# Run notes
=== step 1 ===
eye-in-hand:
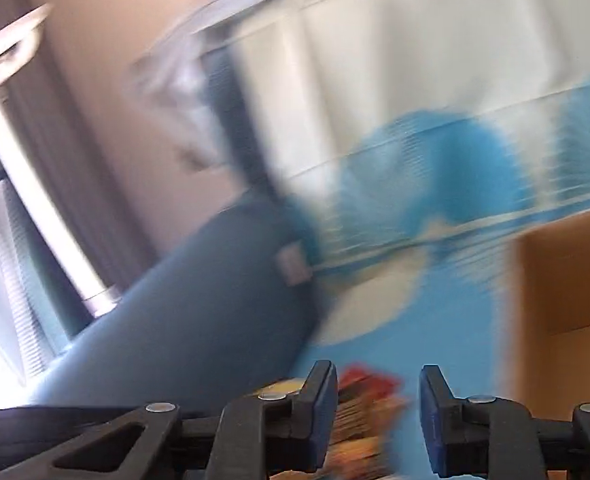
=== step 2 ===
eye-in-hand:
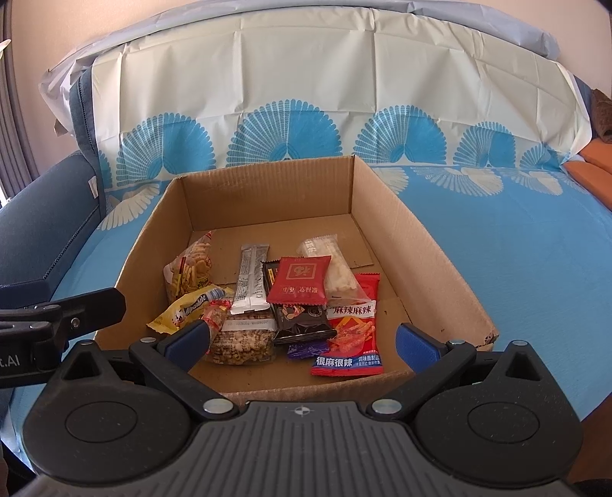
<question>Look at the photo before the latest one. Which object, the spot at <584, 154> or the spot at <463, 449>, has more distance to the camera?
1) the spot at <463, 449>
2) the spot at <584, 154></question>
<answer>2)</answer>
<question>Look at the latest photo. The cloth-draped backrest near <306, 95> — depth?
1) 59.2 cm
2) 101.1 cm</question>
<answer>1)</answer>
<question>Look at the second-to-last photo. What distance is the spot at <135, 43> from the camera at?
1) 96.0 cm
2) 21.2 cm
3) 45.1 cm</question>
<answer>1)</answer>
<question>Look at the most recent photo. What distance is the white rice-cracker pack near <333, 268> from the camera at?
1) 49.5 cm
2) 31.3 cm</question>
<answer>2)</answer>
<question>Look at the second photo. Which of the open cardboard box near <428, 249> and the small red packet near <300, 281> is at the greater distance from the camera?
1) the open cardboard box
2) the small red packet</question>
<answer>2)</answer>
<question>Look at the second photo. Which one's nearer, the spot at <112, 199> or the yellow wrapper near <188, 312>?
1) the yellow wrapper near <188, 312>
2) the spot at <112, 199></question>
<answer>1)</answer>
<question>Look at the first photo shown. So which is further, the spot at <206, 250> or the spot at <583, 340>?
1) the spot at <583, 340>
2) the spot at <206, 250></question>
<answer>2)</answer>
